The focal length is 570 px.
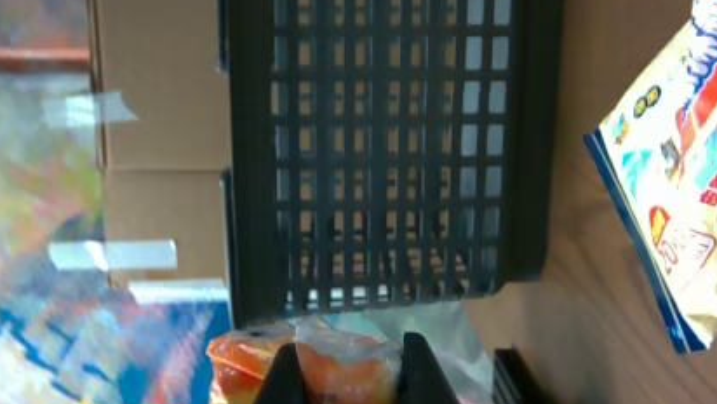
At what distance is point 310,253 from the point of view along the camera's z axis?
0.492 meters

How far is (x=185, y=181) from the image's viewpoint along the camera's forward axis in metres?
0.929

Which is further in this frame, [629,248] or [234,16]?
[234,16]

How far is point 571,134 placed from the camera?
44.5cm

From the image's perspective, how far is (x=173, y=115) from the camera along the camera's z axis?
0.907 meters

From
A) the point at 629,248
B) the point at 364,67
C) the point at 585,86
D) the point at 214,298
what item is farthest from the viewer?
the point at 214,298

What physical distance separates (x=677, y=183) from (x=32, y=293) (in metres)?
1.033

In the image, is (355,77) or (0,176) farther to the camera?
(0,176)

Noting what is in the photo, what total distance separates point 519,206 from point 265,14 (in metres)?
0.268

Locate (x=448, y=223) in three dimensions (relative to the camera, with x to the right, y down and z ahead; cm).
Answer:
(7.8, 1.9, 49.9)

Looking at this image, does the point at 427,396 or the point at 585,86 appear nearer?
the point at 427,396

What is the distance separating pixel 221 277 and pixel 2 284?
392 mm

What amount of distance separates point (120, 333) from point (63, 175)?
0.293 metres

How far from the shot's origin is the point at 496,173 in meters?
0.489

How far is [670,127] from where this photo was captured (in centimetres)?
25.0

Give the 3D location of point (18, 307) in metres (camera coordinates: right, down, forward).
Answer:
(-0.600, 0.186, 0.978)

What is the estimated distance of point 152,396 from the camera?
1010 mm

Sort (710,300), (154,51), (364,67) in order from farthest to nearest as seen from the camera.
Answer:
1. (154,51)
2. (364,67)
3. (710,300)

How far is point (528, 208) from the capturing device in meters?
0.499

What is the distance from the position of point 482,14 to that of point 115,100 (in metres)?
0.670

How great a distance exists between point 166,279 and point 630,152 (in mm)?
842

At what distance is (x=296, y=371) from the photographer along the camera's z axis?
81 millimetres

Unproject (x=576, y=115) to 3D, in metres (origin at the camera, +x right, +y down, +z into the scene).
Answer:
(0.168, -0.067, 0.437)
